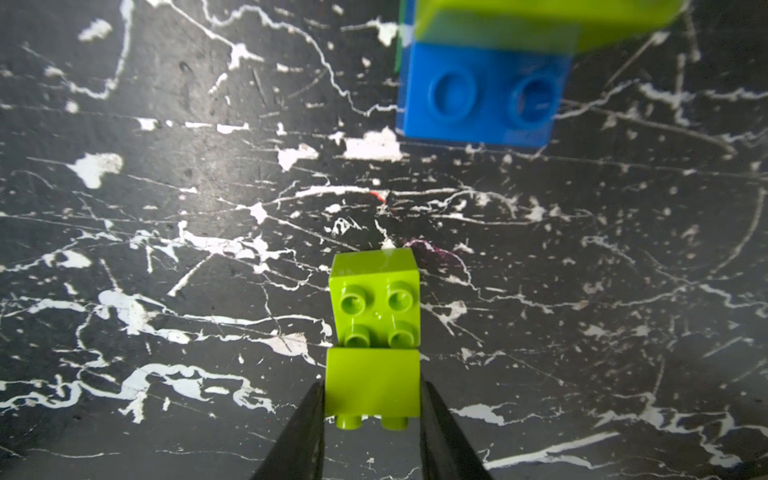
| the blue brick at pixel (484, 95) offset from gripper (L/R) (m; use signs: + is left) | -0.022 |
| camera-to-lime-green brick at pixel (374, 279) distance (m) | 0.088 |
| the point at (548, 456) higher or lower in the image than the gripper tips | lower |
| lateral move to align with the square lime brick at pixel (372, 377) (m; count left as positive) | 0.001 |
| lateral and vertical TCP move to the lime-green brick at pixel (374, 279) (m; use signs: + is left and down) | 0.000, -0.039 |
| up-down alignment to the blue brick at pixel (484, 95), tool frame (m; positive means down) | -0.088 |
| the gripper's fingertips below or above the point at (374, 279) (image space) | below |
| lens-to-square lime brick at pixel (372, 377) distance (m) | 0.084 |
